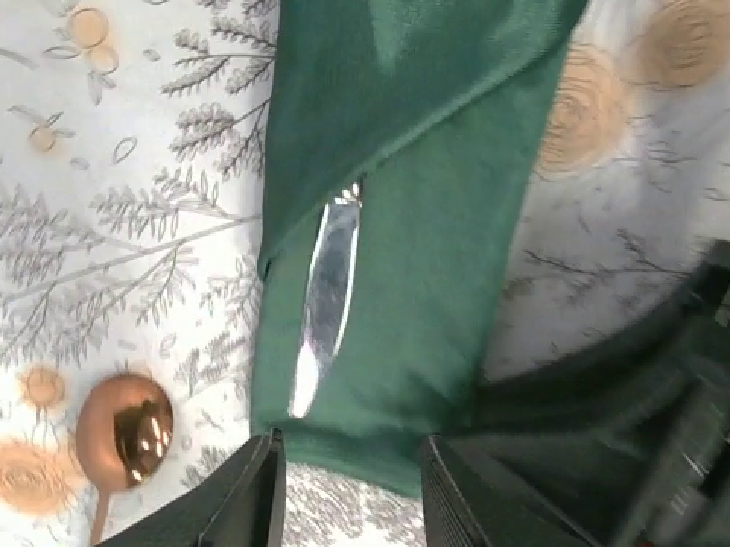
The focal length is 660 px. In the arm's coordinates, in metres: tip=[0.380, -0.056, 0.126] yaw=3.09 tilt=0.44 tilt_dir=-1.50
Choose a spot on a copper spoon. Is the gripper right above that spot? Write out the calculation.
Copper spoon: pixel (123, 432)
Spot straight below the gripper: (368, 298)
Error right in the image ≈ -0.105 m
Error up in the image ≈ -0.066 m
Image right, in the arm's axes = (cos(yaw), sin(yaw)) = (cos(3.09), sin(3.09)) = (-0.999, 0.052)
Image up, in the arm's axes = (-sin(yaw), cos(yaw)) = (-0.052, -0.999)
Move = error right * image right + error up * image up = -0.105 * (-0.999, 0.052) + (-0.066) * (-0.052, -0.999) = (0.108, 0.060) m
Goal = tip + move = (0.380, -0.056) + (0.108, 0.060) = (0.488, 0.004) m
Length of the move = sqrt(0.108^2 + 0.060^2) = 0.124 m
Lined up (within 0.02 m)? 0.124 >= 0.02, so no
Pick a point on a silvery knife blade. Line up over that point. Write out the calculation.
Silvery knife blade: pixel (326, 292)
Spot straight below the gripper: (368, 298)
Error right in the image ≈ -0.015 m
Error up in the image ≈ 0.002 m
Image right, in the arm's axes = (cos(yaw), sin(yaw)) = (cos(3.09), sin(3.09)) = (-0.999, 0.052)
Image up, in the arm's axes = (-sin(yaw), cos(yaw)) = (-0.052, -0.999)
Move = error right * image right + error up * image up = -0.015 * (-0.999, 0.052) + 0.002 * (-0.052, -0.999) = (0.015, -0.003) m
Goal = tip + move = (0.380, -0.056) + (0.015, -0.003) = (0.395, -0.059) m
Length of the move = sqrt(0.015^2 + (-0.003)^2) = 0.015 m
Already lined up (within 0.02 m)? 0.015 < 0.02, so yes
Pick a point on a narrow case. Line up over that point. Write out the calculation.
Narrow case: pixel (428, 216)
Spot straight below the gripper: (368, 298)
Error right in the image ≈ 0.019 m
Error up in the image ≈ 0.031 m
Image right, in the arm's axes = (cos(yaw), sin(yaw)) = (cos(3.09), sin(3.09)) = (-0.999, 0.052)
Image up, in the arm's axes = (-sin(yaw), cos(yaw)) = (-0.052, -0.999)
Move = error right * image right + error up * image up = 0.019 * (-0.999, 0.052) + 0.031 * (-0.052, -0.999) = (-0.021, -0.030) m
Goal = tip + move = (0.380, -0.056) + (-0.021, -0.030) = (0.359, -0.086) m
Length of the move = sqrt((-0.021)^2 + (-0.030)^2) = 0.037 m
Already lined up (within 0.02 m)? 0.037 >= 0.02, so no
